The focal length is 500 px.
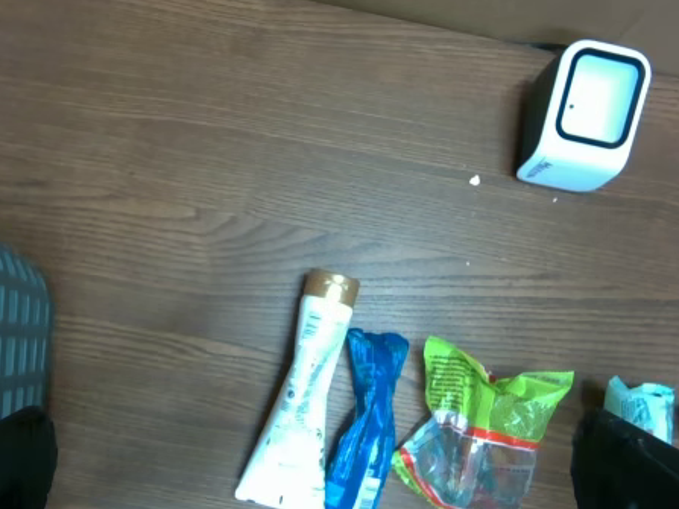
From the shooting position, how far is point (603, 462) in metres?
0.082

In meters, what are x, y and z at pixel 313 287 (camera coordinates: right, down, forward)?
(-0.024, 0.030, 0.445)

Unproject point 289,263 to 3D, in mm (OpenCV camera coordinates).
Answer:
(-50, 9, 484)

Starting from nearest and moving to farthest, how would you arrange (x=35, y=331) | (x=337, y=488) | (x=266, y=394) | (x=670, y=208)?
(x=35, y=331) < (x=337, y=488) < (x=266, y=394) < (x=670, y=208)

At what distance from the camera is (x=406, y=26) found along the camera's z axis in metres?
0.552

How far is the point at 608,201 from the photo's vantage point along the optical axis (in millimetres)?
549

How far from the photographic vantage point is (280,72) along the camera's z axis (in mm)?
520

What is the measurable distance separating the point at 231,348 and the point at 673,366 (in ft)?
1.477

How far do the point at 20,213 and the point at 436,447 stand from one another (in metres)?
0.446

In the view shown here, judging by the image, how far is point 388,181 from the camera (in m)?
0.515

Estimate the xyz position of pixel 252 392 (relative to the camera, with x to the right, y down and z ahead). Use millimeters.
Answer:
(-82, 130, 456)

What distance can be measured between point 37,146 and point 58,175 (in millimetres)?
37

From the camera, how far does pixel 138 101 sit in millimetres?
491

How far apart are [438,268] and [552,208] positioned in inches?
5.63

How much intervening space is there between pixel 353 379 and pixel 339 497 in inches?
4.10

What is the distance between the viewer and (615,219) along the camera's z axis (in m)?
0.546

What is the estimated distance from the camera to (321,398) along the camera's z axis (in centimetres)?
43.8

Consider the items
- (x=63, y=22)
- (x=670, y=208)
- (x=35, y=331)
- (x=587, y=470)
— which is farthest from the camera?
(x=670, y=208)

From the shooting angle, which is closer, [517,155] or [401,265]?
[401,265]

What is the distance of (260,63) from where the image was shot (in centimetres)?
51.8

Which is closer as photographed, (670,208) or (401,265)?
(401,265)

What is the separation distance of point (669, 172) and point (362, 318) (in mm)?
383

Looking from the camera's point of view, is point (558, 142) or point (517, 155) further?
point (517, 155)
